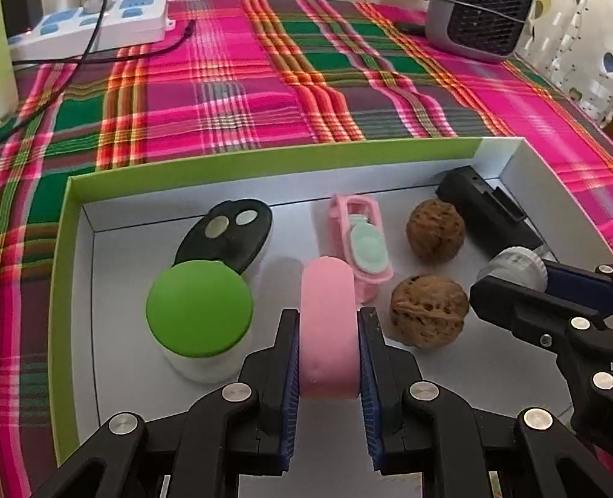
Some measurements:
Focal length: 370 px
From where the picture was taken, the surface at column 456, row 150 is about 7 in away.
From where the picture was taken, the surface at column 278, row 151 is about 6 in away.
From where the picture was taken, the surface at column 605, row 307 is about 4 in away.
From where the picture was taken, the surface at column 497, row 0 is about 11 in away.
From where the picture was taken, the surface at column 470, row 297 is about 5 in away.
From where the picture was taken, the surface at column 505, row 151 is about 8 in away.
